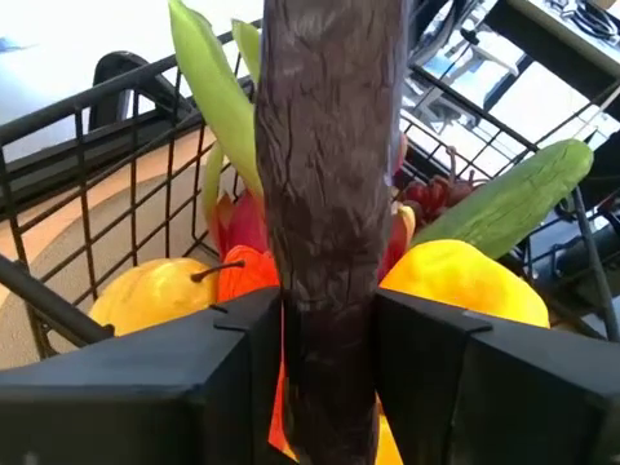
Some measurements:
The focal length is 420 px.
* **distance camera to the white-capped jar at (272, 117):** Not in this picture
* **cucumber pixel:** (518, 195)
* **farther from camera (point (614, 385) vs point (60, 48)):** Point (60, 48)
